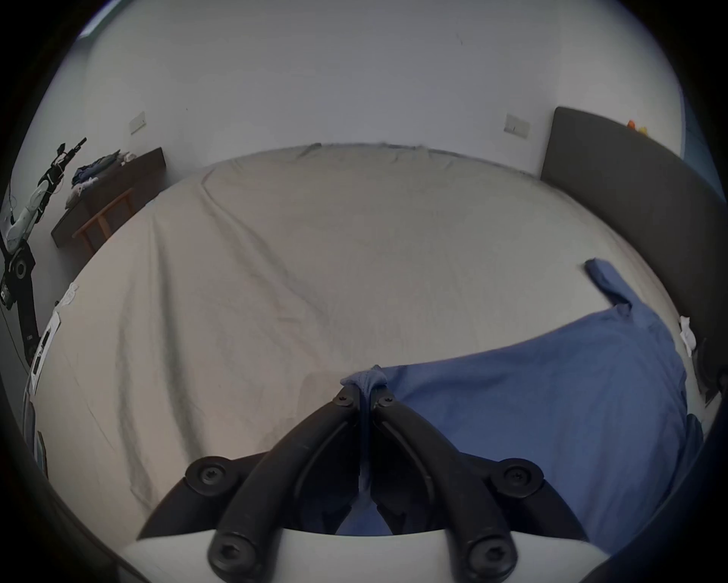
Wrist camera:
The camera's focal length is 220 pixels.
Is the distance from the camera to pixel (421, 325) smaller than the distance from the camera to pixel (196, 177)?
yes

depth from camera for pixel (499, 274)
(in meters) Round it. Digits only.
0.24

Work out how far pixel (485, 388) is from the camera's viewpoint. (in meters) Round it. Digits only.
0.14

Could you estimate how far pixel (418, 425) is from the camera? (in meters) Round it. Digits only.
0.07

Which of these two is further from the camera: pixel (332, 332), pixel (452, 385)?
pixel (332, 332)

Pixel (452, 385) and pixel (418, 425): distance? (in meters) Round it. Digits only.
0.09

